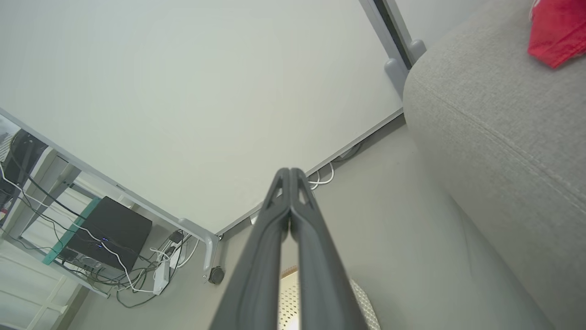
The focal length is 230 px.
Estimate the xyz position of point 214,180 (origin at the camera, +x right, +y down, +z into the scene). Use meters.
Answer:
(-0.280, 0.064, 0.820)

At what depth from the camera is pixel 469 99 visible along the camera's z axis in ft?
0.806

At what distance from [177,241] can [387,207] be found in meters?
1.237

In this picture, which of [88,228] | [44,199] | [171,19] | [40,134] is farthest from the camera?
[88,228]

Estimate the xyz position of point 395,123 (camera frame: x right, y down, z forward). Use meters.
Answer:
(0.380, -0.145, 0.803)

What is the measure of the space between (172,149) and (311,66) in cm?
51.3

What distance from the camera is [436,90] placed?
30.0 centimetres

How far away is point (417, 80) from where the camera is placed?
34.7 cm

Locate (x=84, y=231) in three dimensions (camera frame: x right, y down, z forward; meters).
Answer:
(-1.438, 0.475, 1.505)

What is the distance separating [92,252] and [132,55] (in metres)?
1.585

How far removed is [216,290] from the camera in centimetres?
87.2

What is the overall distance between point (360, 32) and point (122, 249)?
2.031m

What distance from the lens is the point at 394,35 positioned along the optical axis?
59.7cm

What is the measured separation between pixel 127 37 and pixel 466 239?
2.988 ft

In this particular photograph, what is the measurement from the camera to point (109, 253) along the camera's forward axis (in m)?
1.556

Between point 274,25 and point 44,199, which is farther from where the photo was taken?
point 44,199

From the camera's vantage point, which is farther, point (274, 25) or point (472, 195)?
point (274, 25)

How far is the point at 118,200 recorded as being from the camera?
2079 millimetres

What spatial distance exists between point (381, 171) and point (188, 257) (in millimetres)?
1070

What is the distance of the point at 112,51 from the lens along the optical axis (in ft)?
1.814

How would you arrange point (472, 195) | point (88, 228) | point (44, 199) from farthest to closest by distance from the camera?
point (88, 228)
point (44, 199)
point (472, 195)

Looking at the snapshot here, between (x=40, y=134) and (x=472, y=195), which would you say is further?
(x=40, y=134)

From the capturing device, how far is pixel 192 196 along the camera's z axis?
853 mm
